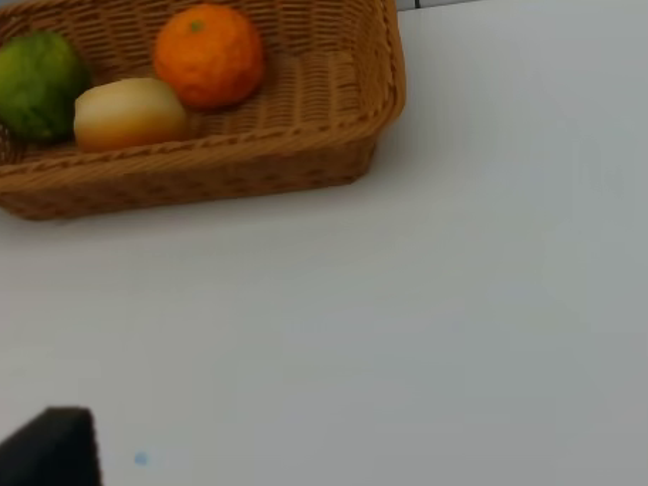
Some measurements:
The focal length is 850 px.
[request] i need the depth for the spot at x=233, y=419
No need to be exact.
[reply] 44 cm.
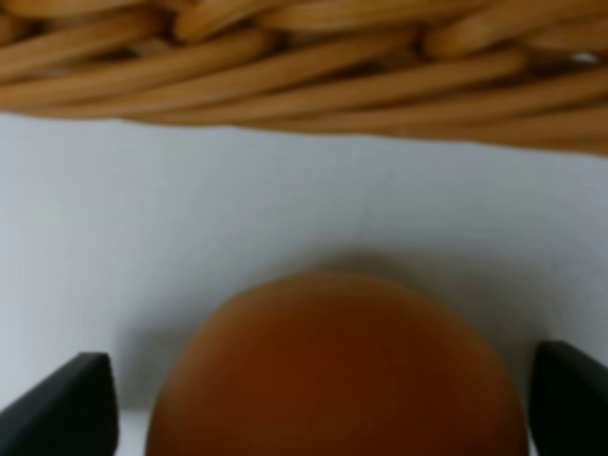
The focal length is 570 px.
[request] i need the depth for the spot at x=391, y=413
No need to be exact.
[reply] 9 cm.
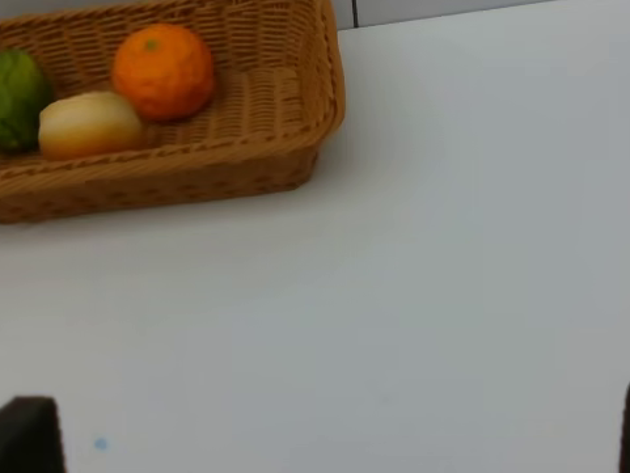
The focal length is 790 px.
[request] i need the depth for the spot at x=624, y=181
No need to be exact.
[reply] 51 cm.
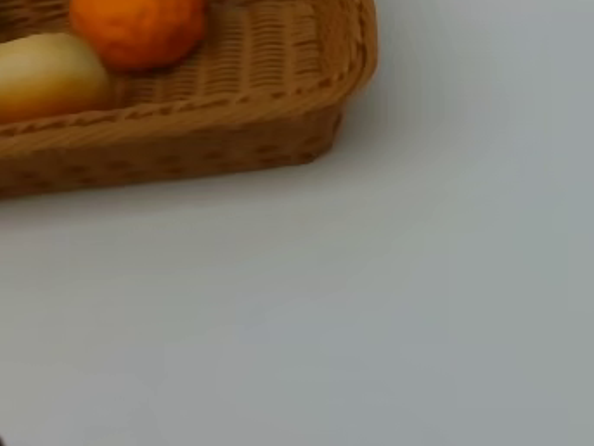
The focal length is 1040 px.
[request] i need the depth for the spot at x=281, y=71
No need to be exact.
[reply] 59 cm.
